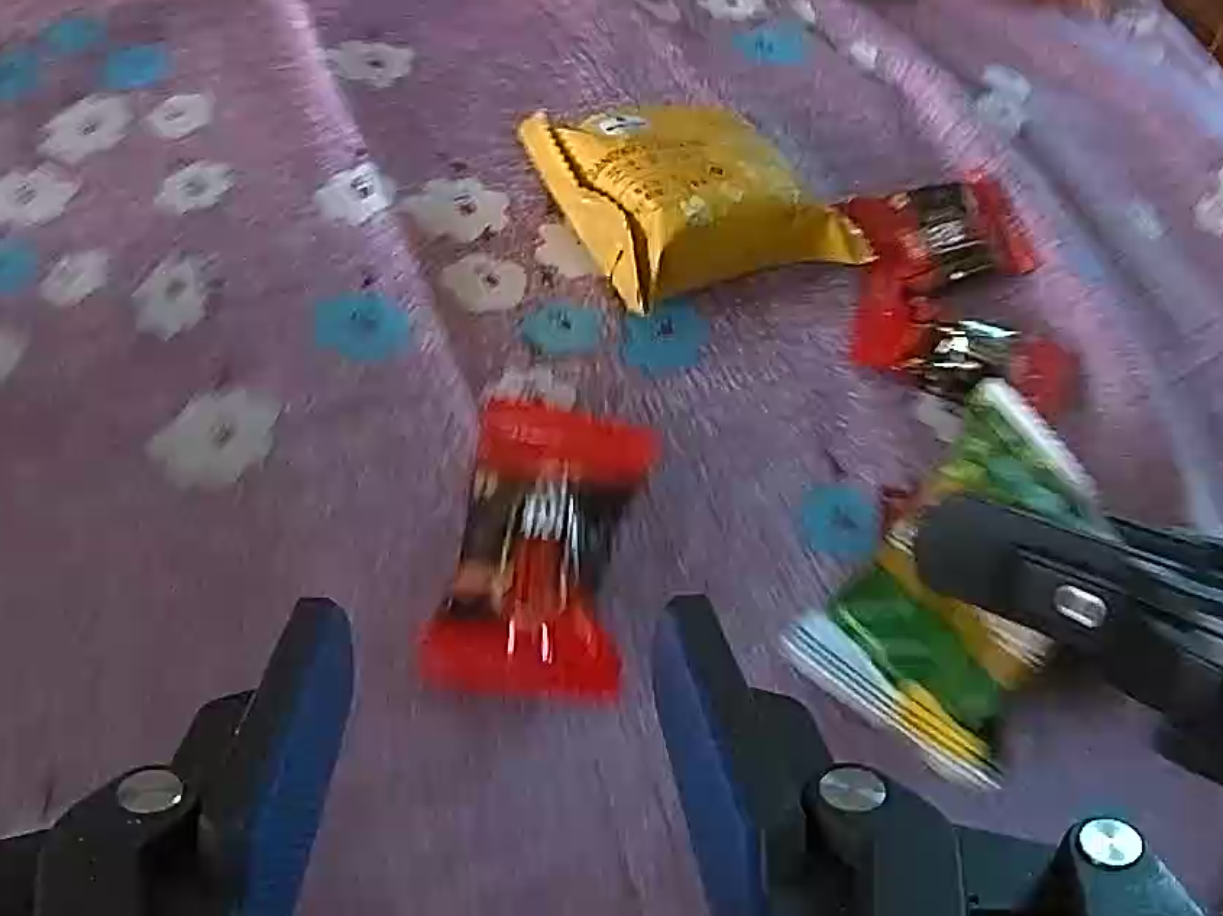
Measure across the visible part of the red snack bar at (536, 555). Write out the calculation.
Physical size ≈ 5.7 cm
Endpoints: (515, 693), (559, 408)
Size in pixels = √((559 − 515)² + (693 − 408)²) = 288 px
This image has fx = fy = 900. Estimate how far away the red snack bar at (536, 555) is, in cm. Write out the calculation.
Depth = focal length × physical size / size in pixels = 900 × 5.7 / 288 = 17.8 cm
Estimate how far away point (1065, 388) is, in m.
0.22
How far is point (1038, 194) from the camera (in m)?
0.25
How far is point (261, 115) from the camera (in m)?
0.24
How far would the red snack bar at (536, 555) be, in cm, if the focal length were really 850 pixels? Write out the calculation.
Depth = focal length × physical size / size in pixels = 850 × 5.7 / 288 = 16.8 cm
